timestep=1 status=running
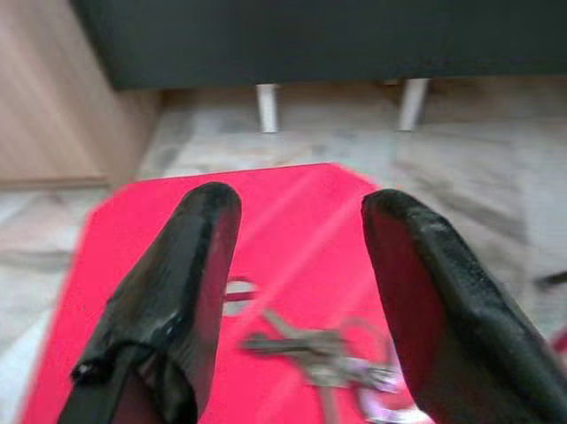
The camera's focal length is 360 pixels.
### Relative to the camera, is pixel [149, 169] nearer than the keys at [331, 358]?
No

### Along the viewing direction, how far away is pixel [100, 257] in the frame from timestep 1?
Somewhere near 11.6 inches.

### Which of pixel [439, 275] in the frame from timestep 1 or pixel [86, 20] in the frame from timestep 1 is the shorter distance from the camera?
Pixel [439, 275] in the frame from timestep 1 sits closer.

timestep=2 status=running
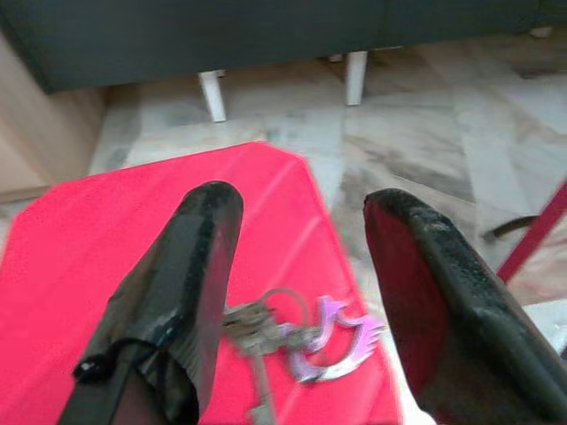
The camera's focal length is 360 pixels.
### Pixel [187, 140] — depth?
Its depth is about 41.1 inches.

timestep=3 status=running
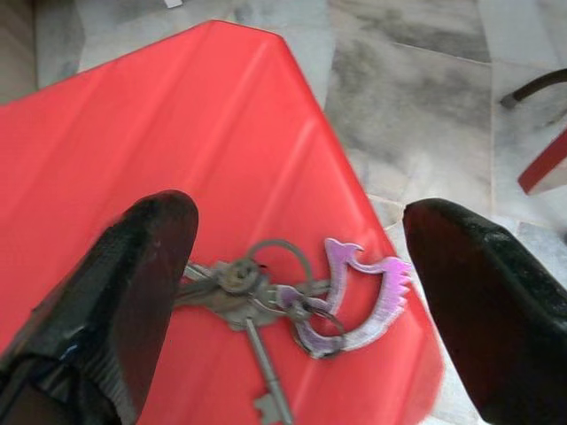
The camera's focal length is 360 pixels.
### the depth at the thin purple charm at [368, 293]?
Depth: 6.2 inches.

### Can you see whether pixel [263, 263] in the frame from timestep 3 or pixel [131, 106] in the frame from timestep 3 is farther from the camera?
Pixel [131, 106] in the frame from timestep 3 is more distant.

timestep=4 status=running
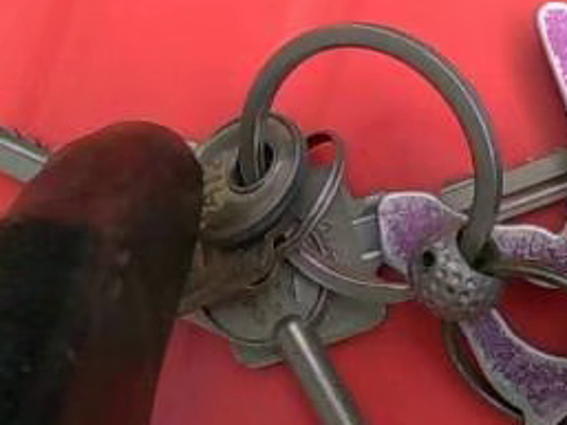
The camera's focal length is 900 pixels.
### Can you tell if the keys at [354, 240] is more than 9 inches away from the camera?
No

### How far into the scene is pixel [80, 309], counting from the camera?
Depth: 2.6 inches.

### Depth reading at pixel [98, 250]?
2.8 inches or so.

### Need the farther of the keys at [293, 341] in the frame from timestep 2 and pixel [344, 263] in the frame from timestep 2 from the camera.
Pixel [344, 263] in the frame from timestep 2, by depth.

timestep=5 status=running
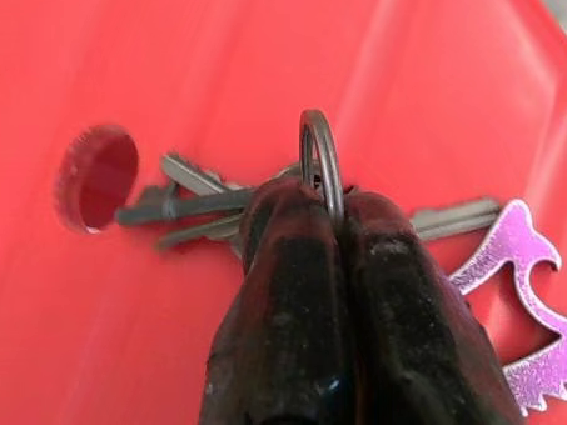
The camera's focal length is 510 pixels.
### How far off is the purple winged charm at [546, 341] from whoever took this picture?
Estimated at 4.2 inches.

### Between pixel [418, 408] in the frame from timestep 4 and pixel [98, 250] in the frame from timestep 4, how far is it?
approx 2.2 inches

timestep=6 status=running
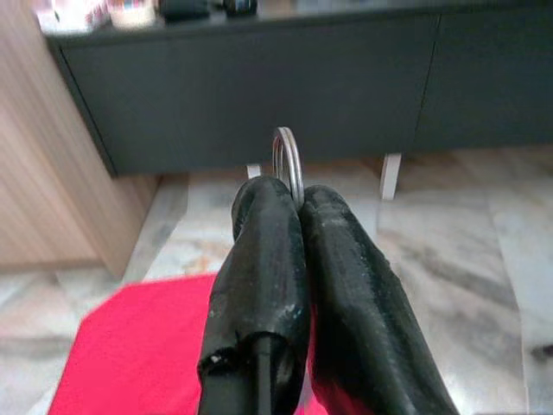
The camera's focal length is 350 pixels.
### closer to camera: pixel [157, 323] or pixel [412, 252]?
Pixel [157, 323] is nearer.

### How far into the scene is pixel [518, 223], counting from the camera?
37.3 inches.

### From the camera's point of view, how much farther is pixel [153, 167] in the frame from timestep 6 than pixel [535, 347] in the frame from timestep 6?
by 8.2 inches

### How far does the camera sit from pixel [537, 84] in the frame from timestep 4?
Estimated at 4.3 inches.

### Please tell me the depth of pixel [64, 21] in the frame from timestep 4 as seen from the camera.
That's 5.4 inches.

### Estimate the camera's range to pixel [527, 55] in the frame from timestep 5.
Estimated at 4.7 inches.

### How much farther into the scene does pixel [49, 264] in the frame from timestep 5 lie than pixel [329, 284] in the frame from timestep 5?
Around 3.6 inches, I think.

